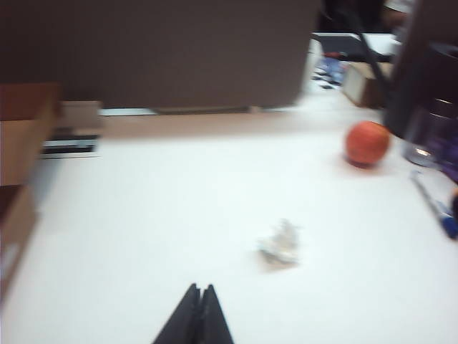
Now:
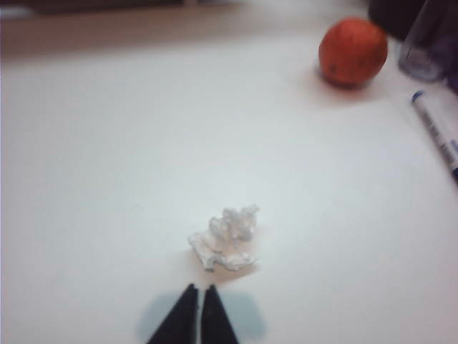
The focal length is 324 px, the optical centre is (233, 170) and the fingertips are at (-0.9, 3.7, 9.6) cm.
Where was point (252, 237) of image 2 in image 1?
[297, 246]
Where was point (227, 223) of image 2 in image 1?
[285, 227]
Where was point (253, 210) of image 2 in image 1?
[299, 227]
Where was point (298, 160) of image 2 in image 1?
[328, 205]
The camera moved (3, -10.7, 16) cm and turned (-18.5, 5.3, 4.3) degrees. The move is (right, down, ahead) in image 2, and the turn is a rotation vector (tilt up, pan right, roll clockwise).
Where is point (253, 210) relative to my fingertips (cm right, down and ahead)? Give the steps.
Same point in image 1: (299, 227)
Lens distortion: small
With the camera's turn undone = (299, 227) rotated by (18.5, -5.3, -4.3) degrees = (268, 117)
Shift in y = 117 - 210 = -93 px
Pixels from centre = 117 - 170 = -53 px
Depth = (focal length * move down - pixels from centre * move ahead) / shift = (324 * (-10.7) - (-53) * 16) / (-93) = (-3466.8 - (-848)) / (-93) = -2618.8 / (-93) = 28.2 cm
Right of the camera = (x - centre x) * depth / focal length = (253 - 233) * 28.2 / 324 = 1.7 cm
Down from the camera = (y - centre y) * depth / focal length = (210 - 170) * 28.2 / 324 = 3.5 cm
From the fingertips = (right, down, depth) - fingertips = (1.7, 3.5, 28.2) - (-0.9, 3.7, 9.6) = (2.6, -0.2, 18.6) cm
Would the fingertips close on that exact spot? no
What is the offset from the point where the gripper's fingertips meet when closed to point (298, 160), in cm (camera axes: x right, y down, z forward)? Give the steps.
Same point in image 1: (328, 205)
Lens distortion: small
With the camera's turn undone = (328, 205) rotated by (18.5, -5.3, -4.3) degrees = (296, 93)
Shift in y = 93 - 160 = -67 px
Pixels from centre = 93 - 170 = -77 px
Depth = (focal length * move down - pixels from centre * move ahead) / shift = (324 * (-10.7) - (-77) * 16) / (-67) = (-3466.8 - (-1232)) / (-67) = -2234.8 / (-67) = 33.4 cm
Right of the camera = (x - centre x) * depth / focal length = (298 - 233) * 33.4 / 324 = 6.7 cm
Down from the camera = (y - centre y) * depth / focal length = (160 - 170) * 33.4 / 324 = -1.0 cm
From the fingertips = (right, down, depth) - fingertips = (6.7, -1.0, 33.4) - (-0.9, 3.7, 9.6) = (7.6, -4.7, 23.8) cm
Would the fingertips close on that exact spot? no
